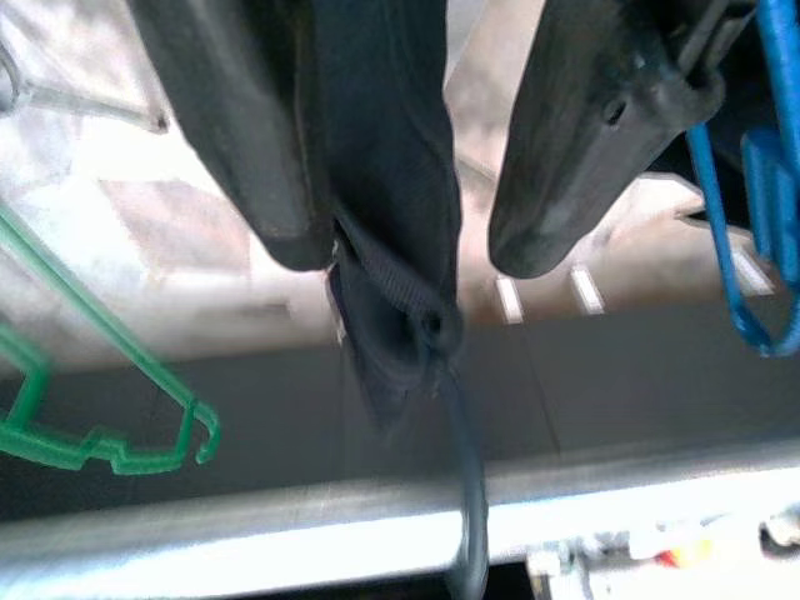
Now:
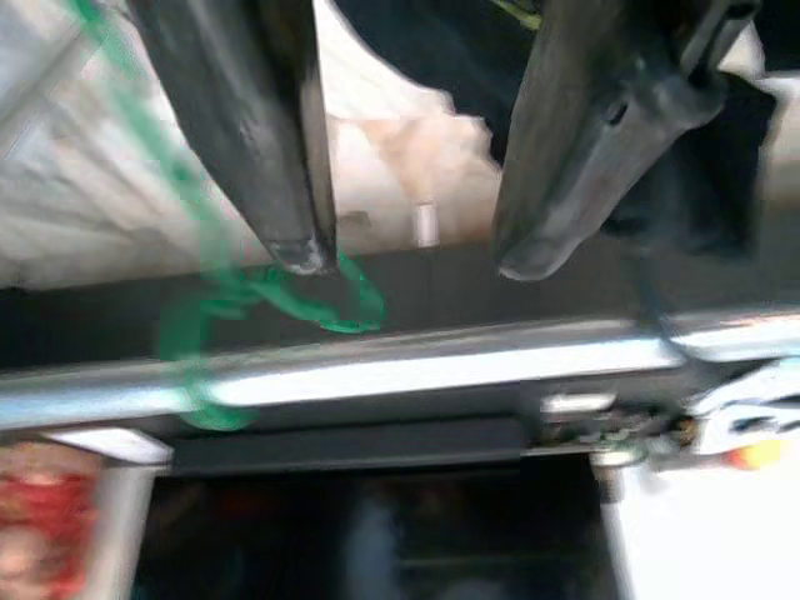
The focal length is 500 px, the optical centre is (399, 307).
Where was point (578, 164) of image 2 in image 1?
on the gripper
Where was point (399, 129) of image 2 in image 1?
hidden
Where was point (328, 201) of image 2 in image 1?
on the gripper
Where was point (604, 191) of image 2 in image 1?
on the gripper
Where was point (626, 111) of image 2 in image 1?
on the gripper
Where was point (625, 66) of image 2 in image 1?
on the gripper
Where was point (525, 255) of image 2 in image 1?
on the gripper
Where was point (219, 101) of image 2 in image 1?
on the gripper
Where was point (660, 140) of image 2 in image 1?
on the gripper
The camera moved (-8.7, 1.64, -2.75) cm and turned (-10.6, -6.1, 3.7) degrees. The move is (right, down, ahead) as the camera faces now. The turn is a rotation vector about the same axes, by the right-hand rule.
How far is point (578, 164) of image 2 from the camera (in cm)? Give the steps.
In image 1: it moves with the camera, so can't triangulate
Depth by eye ≈ 6.9 cm
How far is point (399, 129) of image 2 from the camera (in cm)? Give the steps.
In image 1: hidden, so can't triangulate
Depth by eye ≈ 104.2 cm
